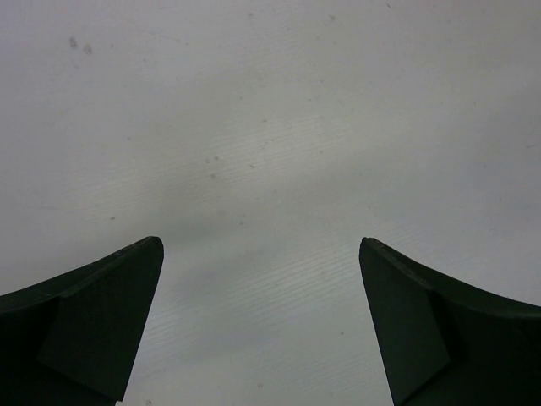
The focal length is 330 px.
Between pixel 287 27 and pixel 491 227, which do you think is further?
pixel 491 227

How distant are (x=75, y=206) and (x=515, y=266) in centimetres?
42.3

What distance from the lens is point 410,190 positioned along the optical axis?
1.032 feet

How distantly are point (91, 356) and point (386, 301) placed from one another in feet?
0.309

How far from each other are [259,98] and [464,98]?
0.207 metres

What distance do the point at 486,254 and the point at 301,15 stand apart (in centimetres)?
29.5

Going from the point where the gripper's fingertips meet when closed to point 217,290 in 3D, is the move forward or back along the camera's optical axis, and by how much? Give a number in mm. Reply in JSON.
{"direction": "forward", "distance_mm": 127}

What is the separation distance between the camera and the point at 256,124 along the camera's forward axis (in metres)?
0.280

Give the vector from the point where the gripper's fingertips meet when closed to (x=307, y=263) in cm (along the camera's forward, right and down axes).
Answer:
(14.4, 3.6, 3.3)

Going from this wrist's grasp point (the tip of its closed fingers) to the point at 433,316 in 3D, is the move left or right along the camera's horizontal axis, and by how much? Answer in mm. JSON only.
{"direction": "right", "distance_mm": 46}

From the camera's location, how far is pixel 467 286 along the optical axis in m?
0.088

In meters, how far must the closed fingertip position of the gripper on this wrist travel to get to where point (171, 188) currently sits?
0.143

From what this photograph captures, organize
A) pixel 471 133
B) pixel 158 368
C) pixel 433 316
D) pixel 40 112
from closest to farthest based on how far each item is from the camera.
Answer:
pixel 433 316, pixel 40 112, pixel 158 368, pixel 471 133

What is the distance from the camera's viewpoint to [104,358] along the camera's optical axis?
9.9 centimetres

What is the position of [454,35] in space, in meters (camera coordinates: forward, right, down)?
(0.320, 0.178, -0.169)

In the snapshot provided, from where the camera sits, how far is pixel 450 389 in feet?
0.254

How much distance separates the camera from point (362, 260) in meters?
0.147

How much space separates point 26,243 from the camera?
244 millimetres

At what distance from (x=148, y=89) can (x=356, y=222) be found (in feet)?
0.688

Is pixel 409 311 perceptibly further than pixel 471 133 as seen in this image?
No

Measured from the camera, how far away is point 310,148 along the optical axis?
291 mm

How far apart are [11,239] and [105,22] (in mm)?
179

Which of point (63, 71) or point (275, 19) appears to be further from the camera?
point (275, 19)

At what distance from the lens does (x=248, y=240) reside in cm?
28.2

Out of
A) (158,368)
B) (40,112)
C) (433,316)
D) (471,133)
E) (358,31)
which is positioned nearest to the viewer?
(433,316)

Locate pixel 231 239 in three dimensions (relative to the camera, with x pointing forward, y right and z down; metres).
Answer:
(0.278, -0.035, 0.027)

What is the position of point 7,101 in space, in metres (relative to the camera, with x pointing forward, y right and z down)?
(0.239, -0.194, -0.077)
